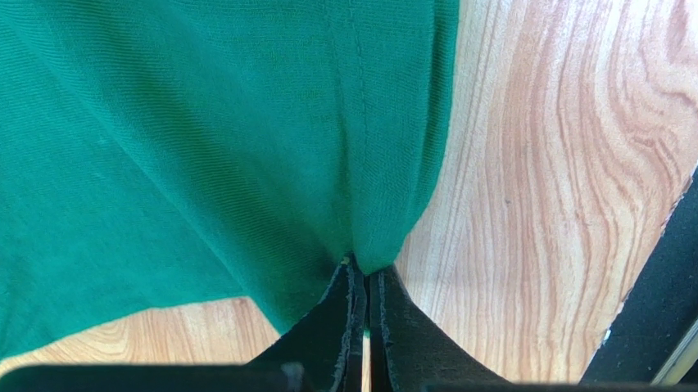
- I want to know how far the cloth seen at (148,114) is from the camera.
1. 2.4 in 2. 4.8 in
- 2
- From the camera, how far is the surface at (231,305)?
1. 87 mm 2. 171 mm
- 2
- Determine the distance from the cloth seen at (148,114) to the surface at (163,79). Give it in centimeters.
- 0.9 cm.
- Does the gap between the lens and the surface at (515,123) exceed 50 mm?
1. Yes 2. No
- 1
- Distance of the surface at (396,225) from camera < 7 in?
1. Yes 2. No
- 1
